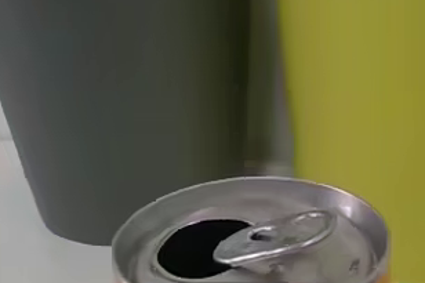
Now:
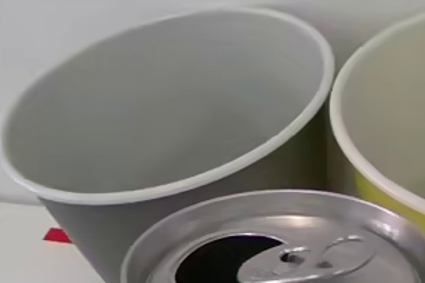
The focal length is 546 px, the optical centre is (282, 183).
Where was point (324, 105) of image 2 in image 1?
out of view
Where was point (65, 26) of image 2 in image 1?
out of view
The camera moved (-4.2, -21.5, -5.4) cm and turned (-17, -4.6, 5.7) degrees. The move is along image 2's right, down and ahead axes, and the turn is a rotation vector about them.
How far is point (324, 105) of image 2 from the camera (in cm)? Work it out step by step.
Match in image 1: out of view, so can't triangulate
Estimated depth ≈ 29.5 cm
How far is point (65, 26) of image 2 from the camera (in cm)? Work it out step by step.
Match in image 1: out of view, so can't triangulate
Estimated depth ≈ 44.9 cm
